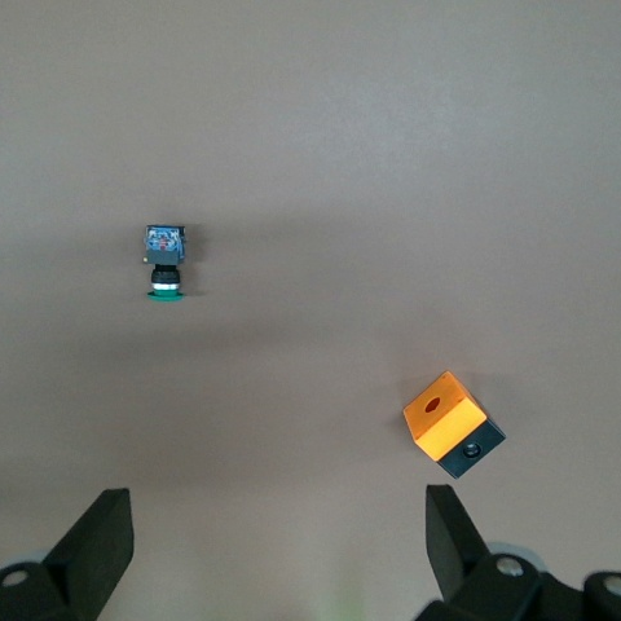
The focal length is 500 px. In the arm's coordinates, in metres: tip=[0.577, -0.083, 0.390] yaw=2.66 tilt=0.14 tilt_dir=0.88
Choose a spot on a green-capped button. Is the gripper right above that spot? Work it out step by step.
Green-capped button: pixel (163, 263)
Spot straight below the gripper: (308, 278)
Gap right in the image ≈ -0.148 m
Gap up in the image ≈ 0.023 m
Image right, in the arm's axes = (cos(yaw), sin(yaw)) = (cos(2.66), sin(2.66)) = (-0.886, 0.463)
Image up, in the arm's axes = (-sin(yaw), cos(yaw)) = (-0.463, -0.886)
Move = gap right × image right + gap up × image up = -0.148 × (-0.886, 0.463) + 0.023 × (-0.463, -0.886) = (0.120, -0.089) m
New position = tip + move = (0.577, -0.083) + (0.120, -0.089) = (0.697, -0.172) m
Distance to move = √(0.120² + (-0.089)²) = 0.149 m
Lined up (within 0.02 m)? 0.149 ≥ 0.02, so no
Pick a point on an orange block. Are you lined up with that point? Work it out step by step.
Orange block: pixel (452, 423)
Spot straight below the gripper: (308, 278)
Gap right in the image ≈ 0.145 m
Gap up in the image ≈ -0.139 m
Image right, in the arm's axes = (cos(yaw), sin(yaw)) = (cos(2.66), sin(2.66)) = (-0.886, 0.463)
Image up, in the arm's axes = (-sin(yaw), cos(yaw)) = (-0.463, -0.886)
Move = gap right × image right + gap up × image up = 0.145 × (-0.886, 0.463) + (-0.139) × (-0.463, -0.886) = (-0.064, 0.190) m
New position = tip + move = (0.577, -0.083) + (-0.064, 0.190) = (0.513, 0.107) m
Distance to move = √((-0.064)² + 0.190²) = 0.200 m
Lined up (within 0.02 m)? 0.200 ≥ 0.02, so no
